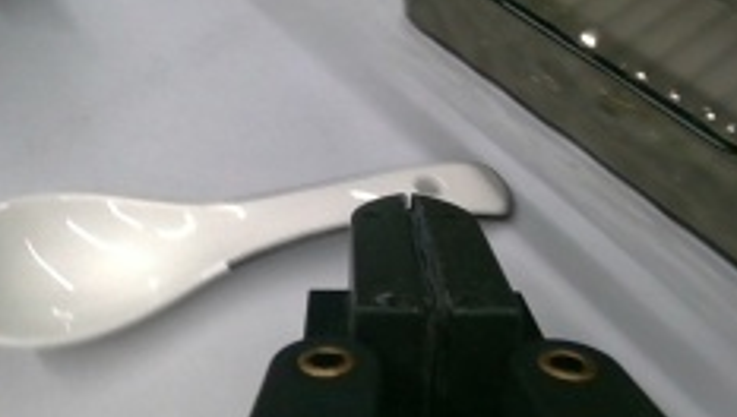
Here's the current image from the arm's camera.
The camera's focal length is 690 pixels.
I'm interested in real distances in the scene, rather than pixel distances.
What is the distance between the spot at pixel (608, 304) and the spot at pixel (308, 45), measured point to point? 11.8 centimetres.
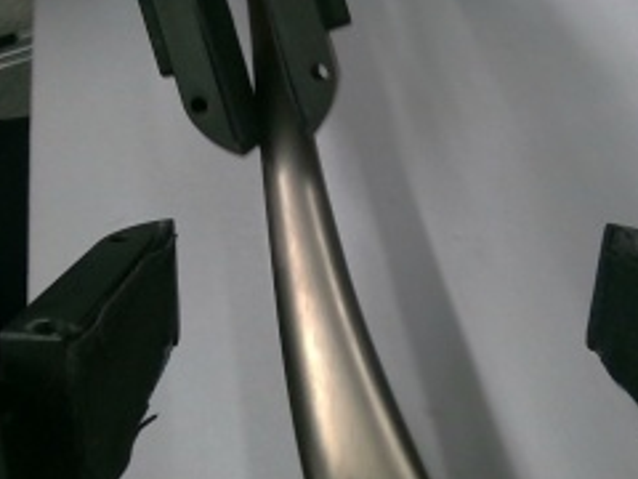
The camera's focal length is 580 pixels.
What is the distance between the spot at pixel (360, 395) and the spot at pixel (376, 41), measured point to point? 14.3 centimetres.
